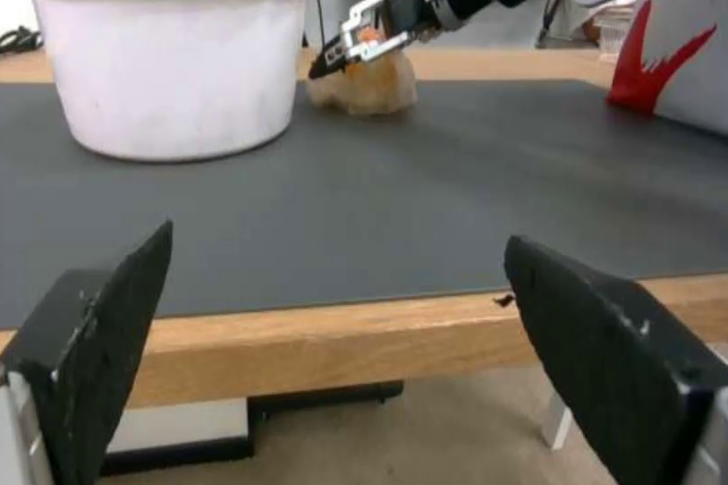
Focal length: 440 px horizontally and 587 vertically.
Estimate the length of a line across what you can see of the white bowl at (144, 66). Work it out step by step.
True size ≈ 18.1 cm
Opposite edges: (53, 66), (295, 66)
Size in the image = 295 - 53 = 242 px
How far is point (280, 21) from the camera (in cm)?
32.4
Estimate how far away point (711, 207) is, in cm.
30.3
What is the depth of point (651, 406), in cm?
7.8
